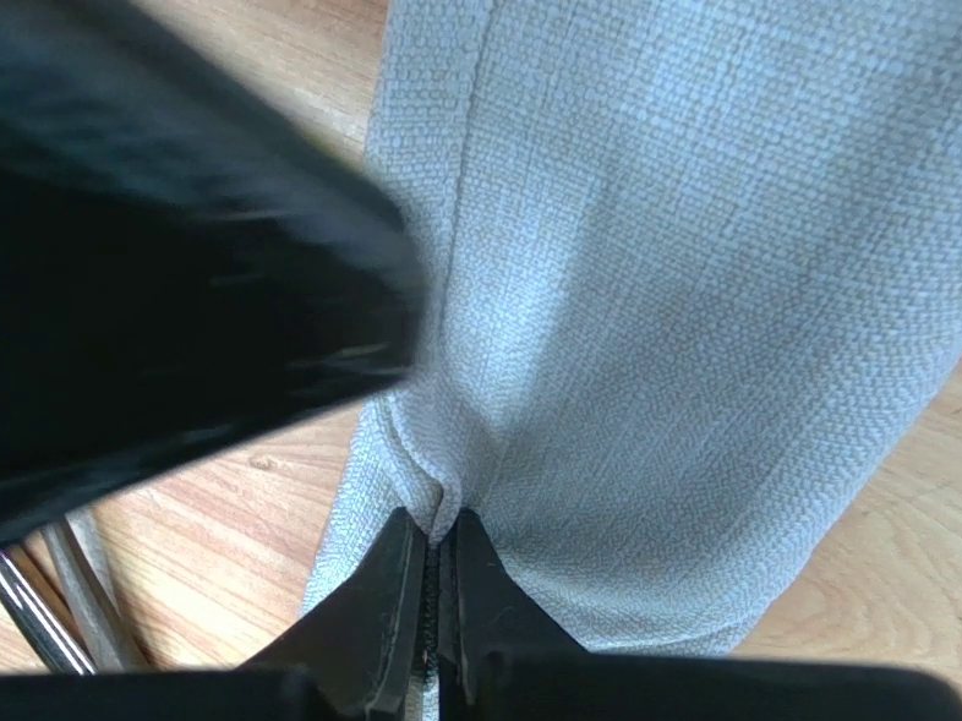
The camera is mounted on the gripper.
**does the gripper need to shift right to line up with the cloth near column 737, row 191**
yes

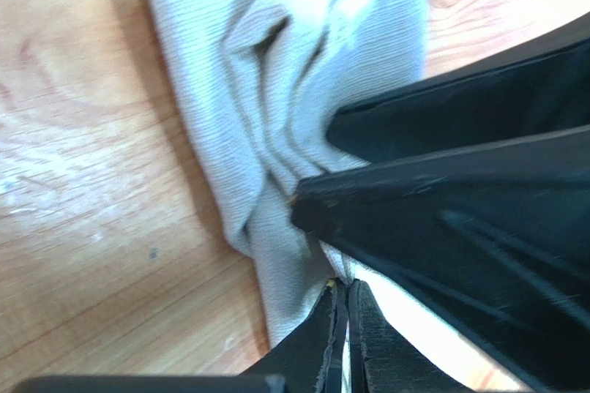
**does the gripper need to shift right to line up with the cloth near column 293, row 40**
no

